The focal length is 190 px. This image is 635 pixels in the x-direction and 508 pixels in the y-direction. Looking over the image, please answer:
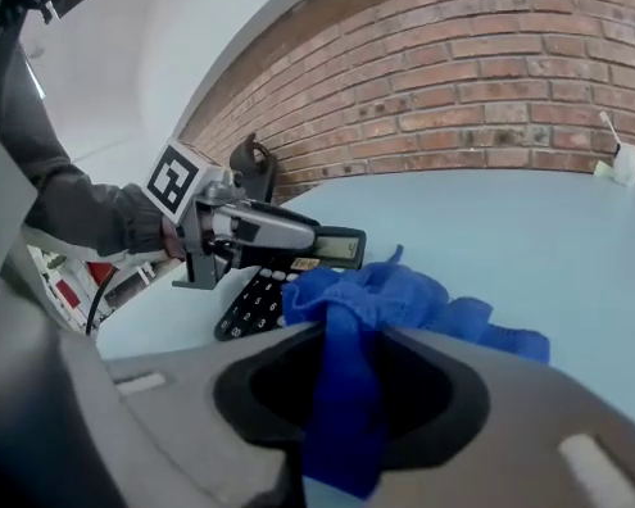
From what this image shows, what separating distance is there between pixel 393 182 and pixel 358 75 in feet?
1.167

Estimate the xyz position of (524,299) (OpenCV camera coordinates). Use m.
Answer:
(0.168, 0.046, 0.107)

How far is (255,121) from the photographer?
812 mm

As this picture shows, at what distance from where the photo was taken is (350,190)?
1.658 feet

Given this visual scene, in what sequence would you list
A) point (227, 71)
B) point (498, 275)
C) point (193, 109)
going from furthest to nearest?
point (193, 109), point (227, 71), point (498, 275)

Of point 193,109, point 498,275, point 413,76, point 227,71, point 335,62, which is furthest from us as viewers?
point 193,109

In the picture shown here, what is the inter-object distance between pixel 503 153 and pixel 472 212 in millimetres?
287

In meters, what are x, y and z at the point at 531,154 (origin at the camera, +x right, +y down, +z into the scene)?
(0.507, -0.228, 0.253)

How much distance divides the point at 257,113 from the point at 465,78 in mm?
858

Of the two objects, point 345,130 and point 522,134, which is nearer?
point 522,134

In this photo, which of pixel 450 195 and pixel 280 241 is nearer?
pixel 280 241

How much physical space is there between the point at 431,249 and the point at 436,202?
15.1cm

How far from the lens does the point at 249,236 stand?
0.192 metres

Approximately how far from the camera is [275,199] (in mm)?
1042

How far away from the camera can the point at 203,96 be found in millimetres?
915

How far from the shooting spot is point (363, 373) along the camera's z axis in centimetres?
9.5

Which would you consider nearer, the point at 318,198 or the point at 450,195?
the point at 450,195

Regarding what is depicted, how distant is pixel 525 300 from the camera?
0.106m

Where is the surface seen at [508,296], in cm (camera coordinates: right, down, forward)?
(15.9, 4.3, 11.7)

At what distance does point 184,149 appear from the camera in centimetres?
15.9

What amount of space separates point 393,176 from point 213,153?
1.341 m

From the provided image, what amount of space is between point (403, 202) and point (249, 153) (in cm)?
63.3

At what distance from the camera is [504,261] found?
0.146 m
